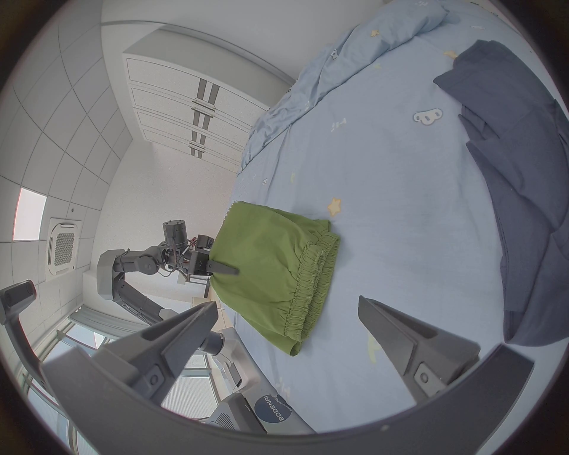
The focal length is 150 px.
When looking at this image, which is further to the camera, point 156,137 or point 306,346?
point 156,137

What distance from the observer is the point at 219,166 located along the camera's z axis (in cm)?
231.8

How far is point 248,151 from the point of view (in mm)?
1019

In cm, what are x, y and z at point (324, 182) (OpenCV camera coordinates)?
(9.1, -10.4, 33.3)

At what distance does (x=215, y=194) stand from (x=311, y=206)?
2.747 m

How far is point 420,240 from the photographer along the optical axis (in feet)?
0.486

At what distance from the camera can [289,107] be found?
0.586 metres

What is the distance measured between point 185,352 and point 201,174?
300.1 cm

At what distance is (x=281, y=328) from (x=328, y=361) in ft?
0.315

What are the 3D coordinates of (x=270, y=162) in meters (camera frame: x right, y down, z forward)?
(-0.062, -0.310, 0.688)

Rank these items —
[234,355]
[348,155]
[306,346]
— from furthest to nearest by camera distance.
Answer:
[234,355] > [348,155] > [306,346]

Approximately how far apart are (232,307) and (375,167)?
1.201 feet

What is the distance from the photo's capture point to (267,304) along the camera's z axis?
0.833 feet

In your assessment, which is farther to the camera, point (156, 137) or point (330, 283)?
point (156, 137)

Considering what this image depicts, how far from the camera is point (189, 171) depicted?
2394mm

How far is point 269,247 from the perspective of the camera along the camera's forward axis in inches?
11.01

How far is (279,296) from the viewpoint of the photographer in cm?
25.6

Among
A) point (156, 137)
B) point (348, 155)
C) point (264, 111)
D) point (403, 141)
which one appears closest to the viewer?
point (403, 141)

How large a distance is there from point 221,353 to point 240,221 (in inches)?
18.48

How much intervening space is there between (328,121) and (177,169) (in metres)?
3.019

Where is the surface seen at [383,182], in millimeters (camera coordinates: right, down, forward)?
(158, -72, 211)

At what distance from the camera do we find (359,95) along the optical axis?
296 mm

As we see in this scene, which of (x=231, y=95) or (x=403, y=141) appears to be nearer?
(x=403, y=141)
